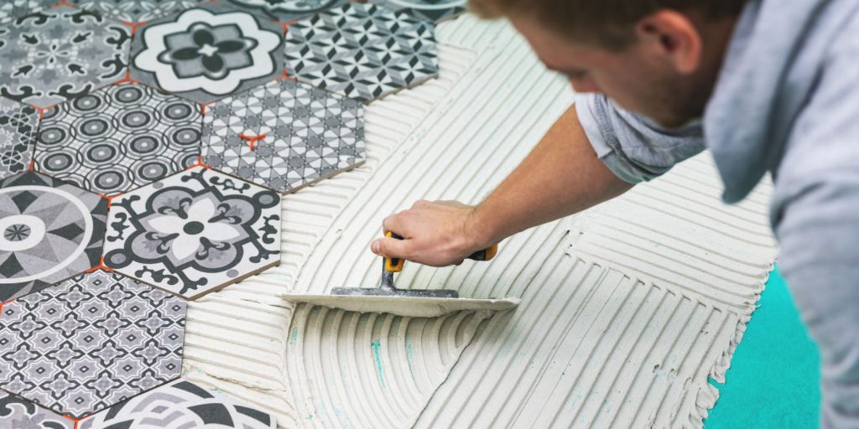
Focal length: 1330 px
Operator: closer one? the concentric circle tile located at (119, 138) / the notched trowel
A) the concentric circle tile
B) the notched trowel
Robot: B
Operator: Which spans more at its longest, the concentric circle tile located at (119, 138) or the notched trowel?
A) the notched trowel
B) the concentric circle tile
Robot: A
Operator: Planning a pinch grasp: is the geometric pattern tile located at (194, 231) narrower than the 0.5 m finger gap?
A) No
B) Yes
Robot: B
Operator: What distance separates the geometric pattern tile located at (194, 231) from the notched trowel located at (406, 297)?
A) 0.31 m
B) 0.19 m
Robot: A
